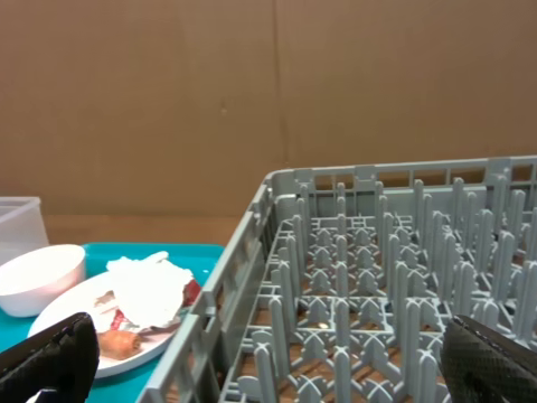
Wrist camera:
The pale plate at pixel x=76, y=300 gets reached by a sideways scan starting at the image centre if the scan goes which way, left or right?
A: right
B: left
B
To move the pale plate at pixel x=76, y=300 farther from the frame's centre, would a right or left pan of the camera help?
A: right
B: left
A
